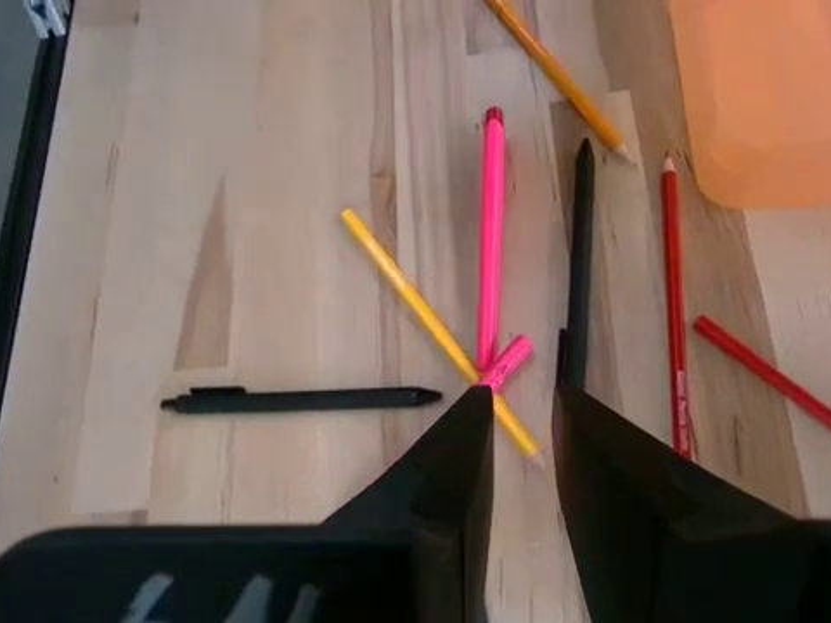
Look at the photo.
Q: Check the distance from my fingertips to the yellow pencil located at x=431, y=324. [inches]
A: 6.9 in
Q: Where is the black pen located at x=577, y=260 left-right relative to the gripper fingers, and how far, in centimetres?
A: 4.1 cm right
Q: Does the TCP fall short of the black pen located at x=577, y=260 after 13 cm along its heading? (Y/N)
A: Y
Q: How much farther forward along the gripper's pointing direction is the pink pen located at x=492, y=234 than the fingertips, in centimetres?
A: 18.7 cm
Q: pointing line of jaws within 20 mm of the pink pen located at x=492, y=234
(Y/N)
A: Y
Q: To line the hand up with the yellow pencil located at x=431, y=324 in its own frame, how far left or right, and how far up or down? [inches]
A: 1.3 in left, 2.0 in down
